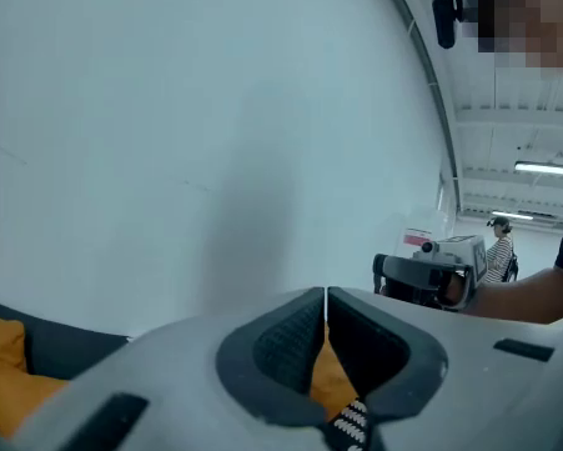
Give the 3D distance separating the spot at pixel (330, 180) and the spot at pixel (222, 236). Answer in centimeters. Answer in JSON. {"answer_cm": 38}
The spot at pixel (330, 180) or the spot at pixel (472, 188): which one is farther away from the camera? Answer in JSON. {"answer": "spot at pixel (472, 188)"}
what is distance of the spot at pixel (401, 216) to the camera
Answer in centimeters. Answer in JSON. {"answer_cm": 105}
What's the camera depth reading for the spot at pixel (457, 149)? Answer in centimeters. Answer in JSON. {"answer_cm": 174}
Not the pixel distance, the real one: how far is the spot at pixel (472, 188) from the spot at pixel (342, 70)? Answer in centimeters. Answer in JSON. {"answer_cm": 437}
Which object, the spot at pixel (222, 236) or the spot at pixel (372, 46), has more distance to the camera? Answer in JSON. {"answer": "spot at pixel (372, 46)"}
